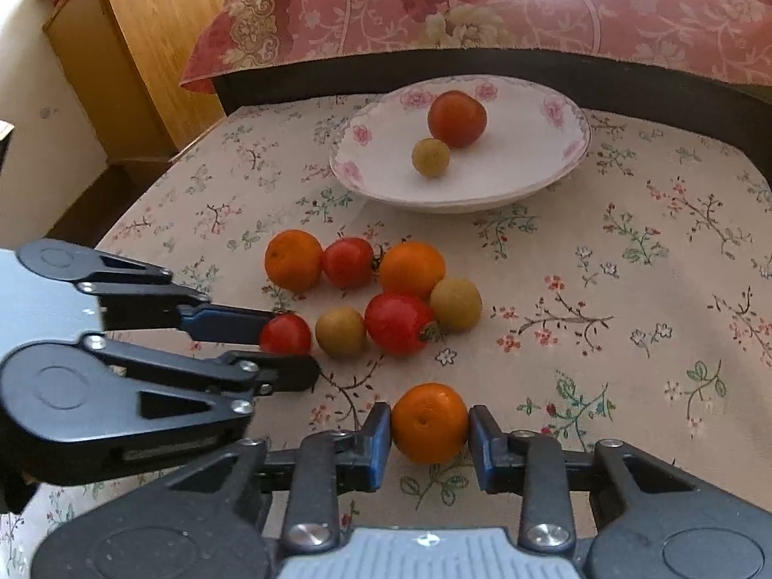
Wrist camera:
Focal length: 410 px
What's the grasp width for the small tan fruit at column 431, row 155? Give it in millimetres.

25

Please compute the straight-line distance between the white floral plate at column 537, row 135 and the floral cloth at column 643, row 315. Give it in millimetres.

164

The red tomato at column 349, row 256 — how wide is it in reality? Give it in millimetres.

29

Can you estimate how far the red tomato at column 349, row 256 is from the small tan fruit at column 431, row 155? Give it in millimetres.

94

